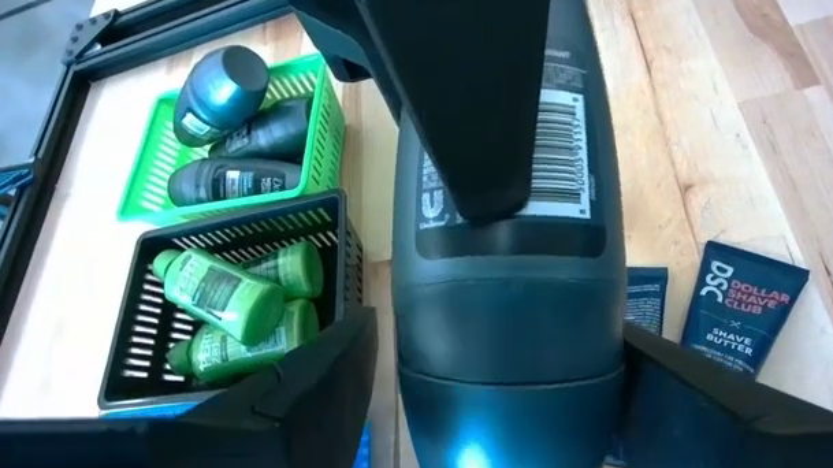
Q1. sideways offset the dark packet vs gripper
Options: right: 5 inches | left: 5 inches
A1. right: 5 inches

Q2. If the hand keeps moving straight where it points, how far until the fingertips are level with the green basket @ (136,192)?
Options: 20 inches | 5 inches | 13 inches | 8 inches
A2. 8 inches

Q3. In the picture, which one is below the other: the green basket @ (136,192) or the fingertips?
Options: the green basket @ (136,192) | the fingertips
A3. the fingertips

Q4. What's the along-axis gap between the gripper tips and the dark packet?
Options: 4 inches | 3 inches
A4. 4 inches

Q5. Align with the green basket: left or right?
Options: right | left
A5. left

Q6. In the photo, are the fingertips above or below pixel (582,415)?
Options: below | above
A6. above

